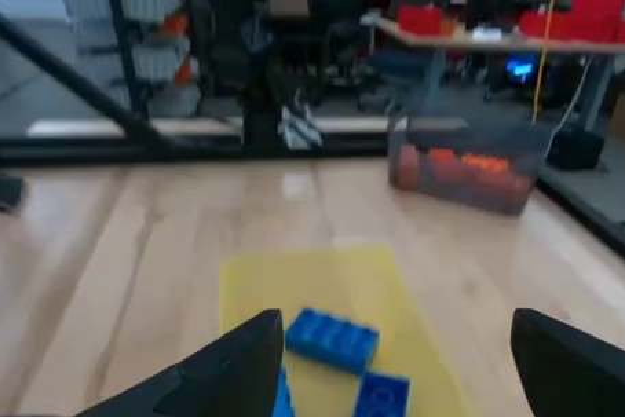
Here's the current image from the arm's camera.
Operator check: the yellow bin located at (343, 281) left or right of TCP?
Left
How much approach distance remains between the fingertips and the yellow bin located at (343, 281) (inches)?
8.9 in
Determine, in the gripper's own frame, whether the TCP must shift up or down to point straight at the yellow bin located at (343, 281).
Down
